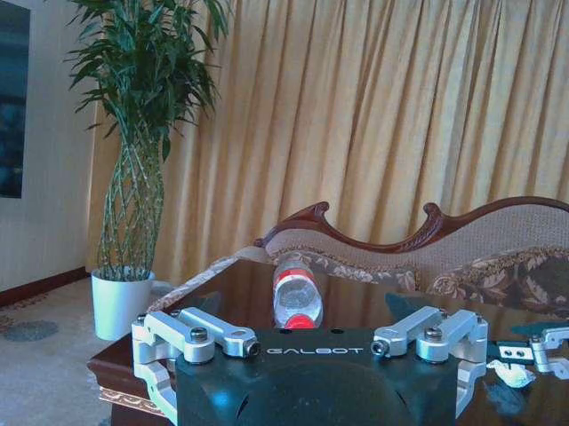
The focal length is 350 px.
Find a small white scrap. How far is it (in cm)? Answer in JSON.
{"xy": [515, 375], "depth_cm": 38.3}
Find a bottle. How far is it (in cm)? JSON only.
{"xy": [295, 291], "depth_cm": 44.7}
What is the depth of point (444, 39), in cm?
219.7
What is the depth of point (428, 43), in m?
2.22
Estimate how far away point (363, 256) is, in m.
1.77
